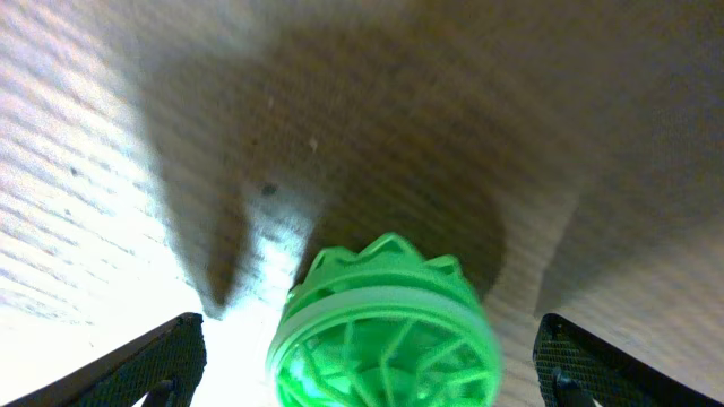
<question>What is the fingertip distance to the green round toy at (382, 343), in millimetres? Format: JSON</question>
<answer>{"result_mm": 25}</answer>
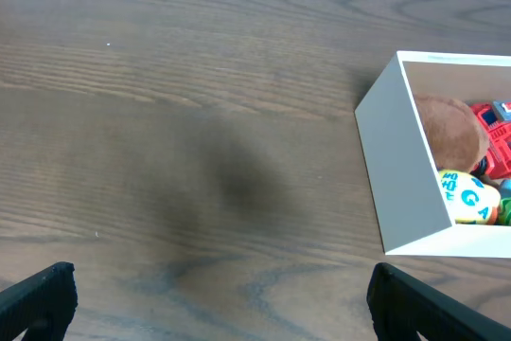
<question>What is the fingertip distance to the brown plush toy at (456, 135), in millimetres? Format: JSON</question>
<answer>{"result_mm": 309}</answer>
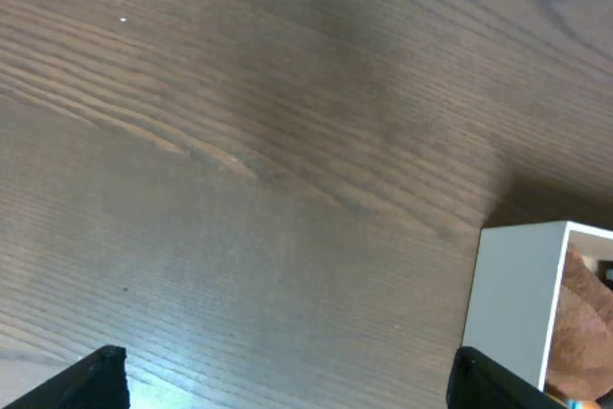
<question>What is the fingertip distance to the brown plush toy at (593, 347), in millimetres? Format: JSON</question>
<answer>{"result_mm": 288}</answer>
